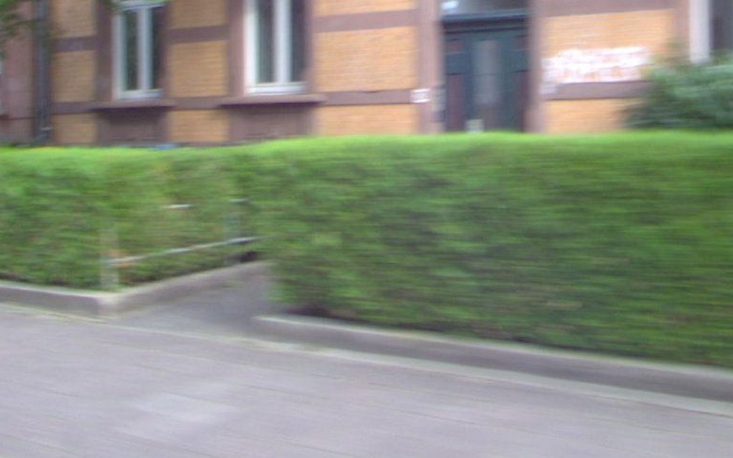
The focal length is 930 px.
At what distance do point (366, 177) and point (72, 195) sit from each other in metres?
2.82

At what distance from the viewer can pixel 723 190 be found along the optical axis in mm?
4475

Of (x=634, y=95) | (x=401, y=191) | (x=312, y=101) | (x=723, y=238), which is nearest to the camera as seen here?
(x=723, y=238)

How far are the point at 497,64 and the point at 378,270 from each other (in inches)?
328

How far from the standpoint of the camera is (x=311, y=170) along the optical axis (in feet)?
19.4

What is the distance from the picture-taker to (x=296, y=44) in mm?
13225

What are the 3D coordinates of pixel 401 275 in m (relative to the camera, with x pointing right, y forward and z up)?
(0.22, 5.63, -0.26)

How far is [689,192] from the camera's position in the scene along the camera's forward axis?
4.56m

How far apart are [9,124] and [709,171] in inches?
514

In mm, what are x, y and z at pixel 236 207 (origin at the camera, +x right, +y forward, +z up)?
(-1182, 8586, 195)

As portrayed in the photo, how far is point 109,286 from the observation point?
23.9 feet

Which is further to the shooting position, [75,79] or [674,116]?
[75,79]

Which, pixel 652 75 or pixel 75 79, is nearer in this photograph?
pixel 652 75

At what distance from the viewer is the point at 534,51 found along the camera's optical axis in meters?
10.7

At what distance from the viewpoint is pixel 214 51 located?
43.1 feet

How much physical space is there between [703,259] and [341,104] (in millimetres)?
7967

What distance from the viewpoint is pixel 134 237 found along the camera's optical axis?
24.5 ft

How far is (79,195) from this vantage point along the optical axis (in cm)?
733

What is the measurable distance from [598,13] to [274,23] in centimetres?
503

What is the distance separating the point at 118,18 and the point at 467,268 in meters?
10.6

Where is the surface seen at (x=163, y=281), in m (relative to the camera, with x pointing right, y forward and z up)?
(-1.76, 8.32, -0.43)

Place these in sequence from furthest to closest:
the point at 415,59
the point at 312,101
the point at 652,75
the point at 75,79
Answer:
the point at 75,79 → the point at 312,101 → the point at 415,59 → the point at 652,75

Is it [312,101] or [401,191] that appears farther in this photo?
[312,101]
